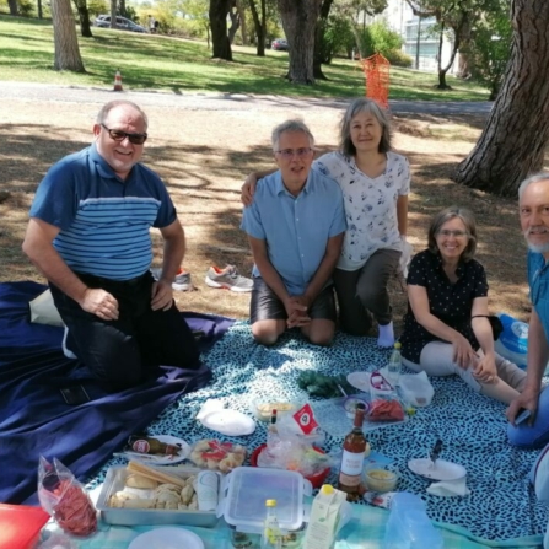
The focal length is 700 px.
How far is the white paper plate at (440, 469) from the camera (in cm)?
301.8
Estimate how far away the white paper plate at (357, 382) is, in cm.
377.5
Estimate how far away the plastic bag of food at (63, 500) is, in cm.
239.8
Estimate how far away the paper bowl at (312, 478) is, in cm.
283.6
